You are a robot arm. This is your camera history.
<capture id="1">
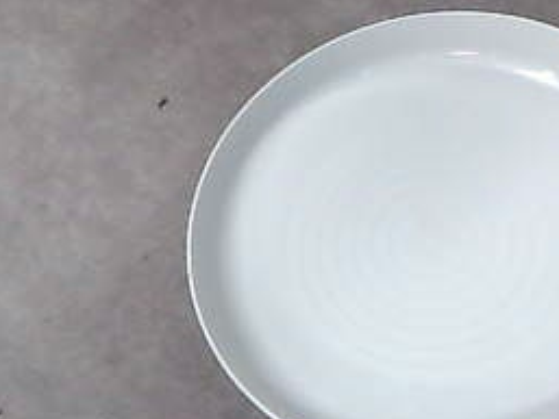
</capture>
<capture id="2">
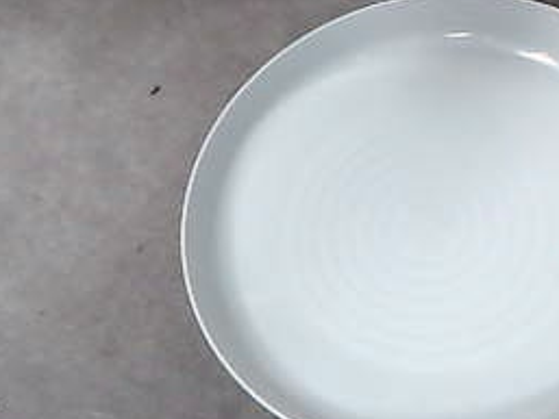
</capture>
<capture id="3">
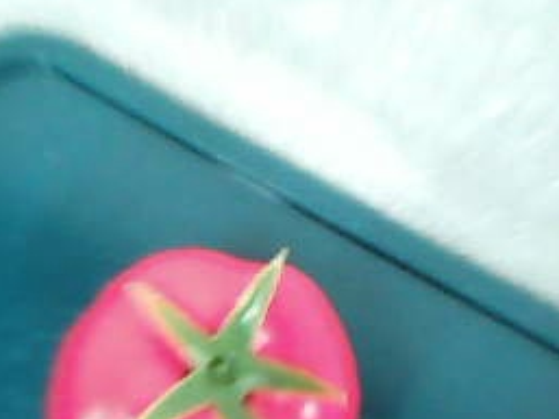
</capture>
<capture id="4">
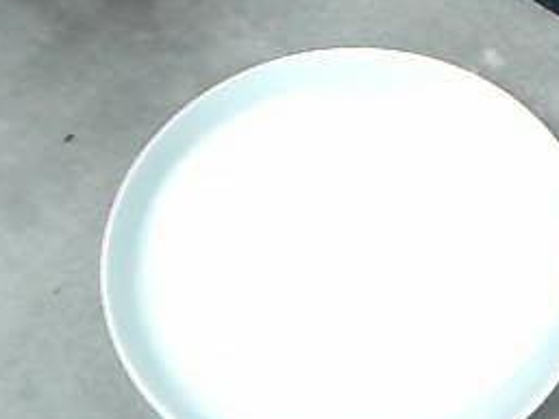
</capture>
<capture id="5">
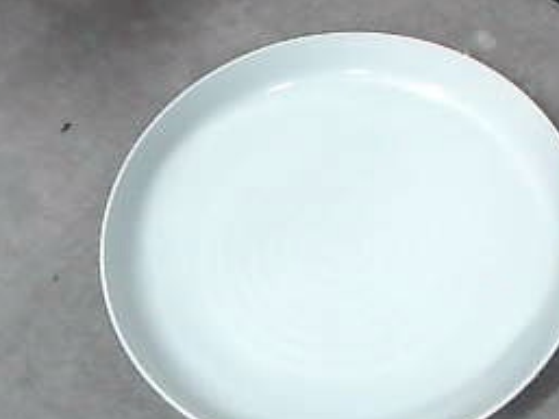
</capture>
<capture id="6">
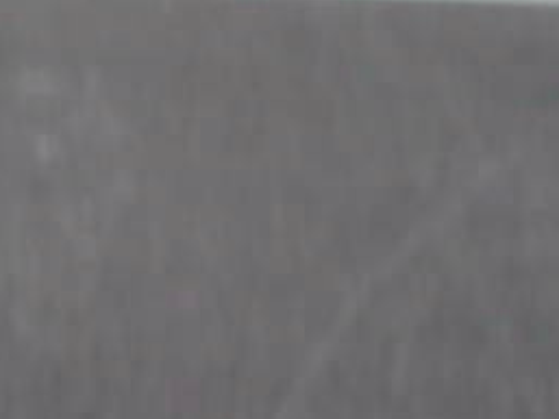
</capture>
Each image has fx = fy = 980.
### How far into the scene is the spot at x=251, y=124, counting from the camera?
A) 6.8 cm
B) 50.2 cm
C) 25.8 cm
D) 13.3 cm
B)

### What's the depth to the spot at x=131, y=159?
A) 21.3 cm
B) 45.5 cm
B)

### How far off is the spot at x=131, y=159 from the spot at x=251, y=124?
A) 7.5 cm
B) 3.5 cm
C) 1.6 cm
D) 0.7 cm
A)

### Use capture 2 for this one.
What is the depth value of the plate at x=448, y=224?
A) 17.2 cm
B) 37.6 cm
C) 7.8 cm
B)

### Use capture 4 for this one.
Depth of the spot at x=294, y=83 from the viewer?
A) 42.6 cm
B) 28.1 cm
A)

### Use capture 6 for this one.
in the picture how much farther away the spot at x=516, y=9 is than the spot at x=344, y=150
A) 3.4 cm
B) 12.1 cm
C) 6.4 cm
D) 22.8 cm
D)

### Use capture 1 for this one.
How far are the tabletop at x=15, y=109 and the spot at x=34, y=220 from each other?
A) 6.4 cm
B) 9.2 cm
A)

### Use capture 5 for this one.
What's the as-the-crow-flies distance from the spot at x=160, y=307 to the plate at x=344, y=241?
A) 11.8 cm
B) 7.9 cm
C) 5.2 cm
B)

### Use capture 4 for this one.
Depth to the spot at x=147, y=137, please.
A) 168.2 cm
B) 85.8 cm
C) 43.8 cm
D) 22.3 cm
C)

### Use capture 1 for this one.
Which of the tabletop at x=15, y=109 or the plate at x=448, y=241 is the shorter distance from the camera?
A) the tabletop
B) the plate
B)

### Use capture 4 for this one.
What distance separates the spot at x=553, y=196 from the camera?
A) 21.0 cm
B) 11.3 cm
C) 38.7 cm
C)

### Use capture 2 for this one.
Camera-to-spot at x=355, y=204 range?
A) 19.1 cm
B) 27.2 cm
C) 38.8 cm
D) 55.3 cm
C)

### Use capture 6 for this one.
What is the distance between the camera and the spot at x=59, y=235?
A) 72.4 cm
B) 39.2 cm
B)

